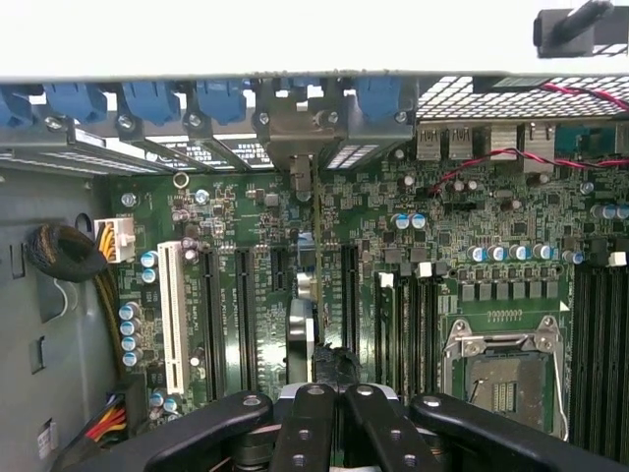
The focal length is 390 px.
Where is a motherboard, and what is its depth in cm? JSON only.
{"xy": [442, 280], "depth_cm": 21.9}
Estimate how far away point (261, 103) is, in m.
0.11
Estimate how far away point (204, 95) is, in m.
0.10
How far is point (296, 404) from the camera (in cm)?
10.0
